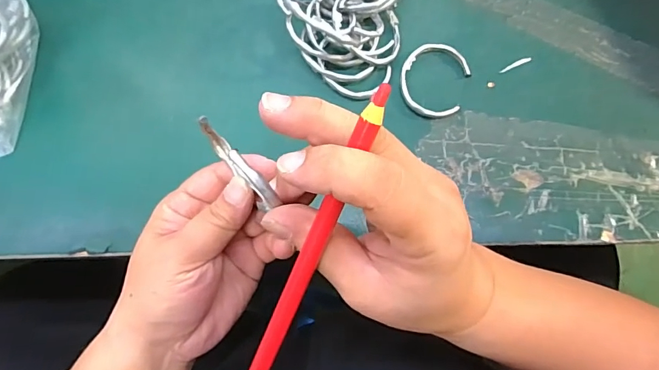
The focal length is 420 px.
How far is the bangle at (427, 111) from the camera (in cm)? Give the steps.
Opposite edges: (435, 43), (435, 119)
Real span: about 6.3 cm
Span in pixels = 119 - 43 = 76 px
Distance from the camera = focal length * real span / span in pixels = 420 * 6.3 / 76 = 34.8 cm
